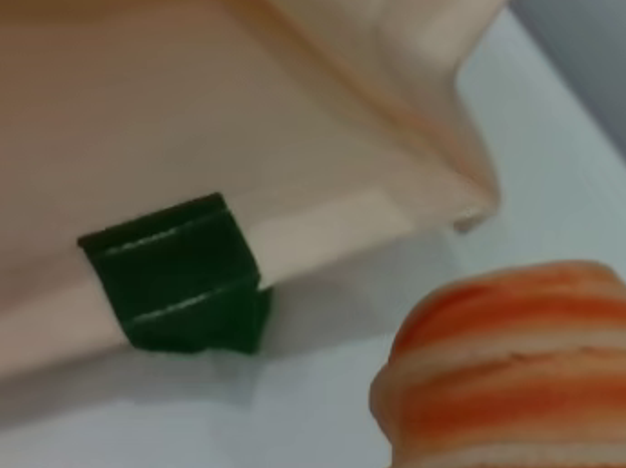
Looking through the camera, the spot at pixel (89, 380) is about 267 mm away.
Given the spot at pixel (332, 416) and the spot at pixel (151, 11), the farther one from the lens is the spot at pixel (151, 11).
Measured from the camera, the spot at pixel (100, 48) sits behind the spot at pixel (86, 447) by 67 mm.
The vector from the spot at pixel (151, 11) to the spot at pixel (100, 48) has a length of 23 mm.
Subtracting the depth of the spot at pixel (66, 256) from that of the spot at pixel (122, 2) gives 53 mm.
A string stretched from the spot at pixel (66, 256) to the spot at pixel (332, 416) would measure 79 mm.
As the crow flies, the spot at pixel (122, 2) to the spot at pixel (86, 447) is 142 mm.
